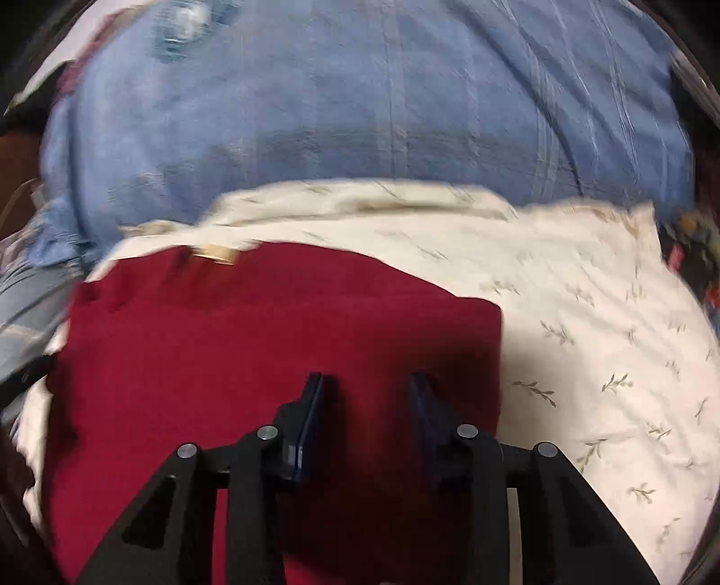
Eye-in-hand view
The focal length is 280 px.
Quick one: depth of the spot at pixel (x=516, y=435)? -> 10.9 cm
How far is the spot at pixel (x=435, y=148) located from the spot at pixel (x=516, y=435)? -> 23.4 cm
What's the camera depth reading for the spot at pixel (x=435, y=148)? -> 21.7 cm
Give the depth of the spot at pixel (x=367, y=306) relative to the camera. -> 14.7 cm
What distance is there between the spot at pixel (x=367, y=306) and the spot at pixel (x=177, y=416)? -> 12.7 cm
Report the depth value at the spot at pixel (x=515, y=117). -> 18.1 cm
